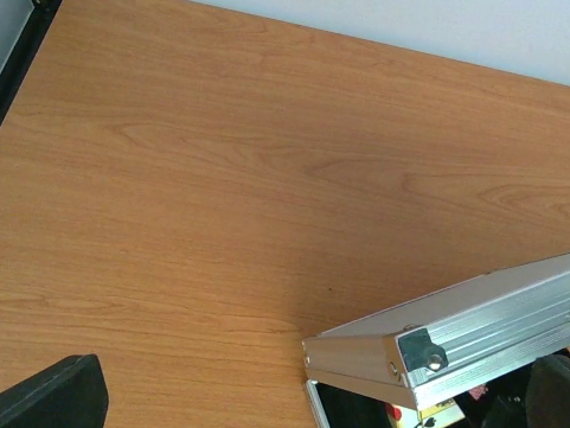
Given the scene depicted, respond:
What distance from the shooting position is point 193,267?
43.4 cm

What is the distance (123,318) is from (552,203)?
1.564 feet

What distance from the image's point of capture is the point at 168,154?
481mm

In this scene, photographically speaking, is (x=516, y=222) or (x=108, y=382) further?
(x=516, y=222)

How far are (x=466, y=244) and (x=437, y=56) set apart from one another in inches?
10.39

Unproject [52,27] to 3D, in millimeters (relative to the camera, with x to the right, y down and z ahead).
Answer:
(-258, -208, 530)

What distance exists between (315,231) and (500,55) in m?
0.358

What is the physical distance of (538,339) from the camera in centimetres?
19.5

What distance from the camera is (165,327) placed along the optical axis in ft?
1.339

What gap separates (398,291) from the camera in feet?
1.478

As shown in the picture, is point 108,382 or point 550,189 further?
point 550,189

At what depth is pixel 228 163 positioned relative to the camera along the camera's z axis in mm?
486

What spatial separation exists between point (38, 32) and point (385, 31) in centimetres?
42.0

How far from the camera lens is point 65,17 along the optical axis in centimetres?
53.9

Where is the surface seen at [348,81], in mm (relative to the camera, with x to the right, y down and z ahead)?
(77, -160, 555)

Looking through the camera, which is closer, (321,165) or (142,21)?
(321,165)

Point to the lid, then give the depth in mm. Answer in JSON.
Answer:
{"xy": [507, 308], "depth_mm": 198}

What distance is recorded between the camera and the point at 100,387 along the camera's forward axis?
0.097 metres
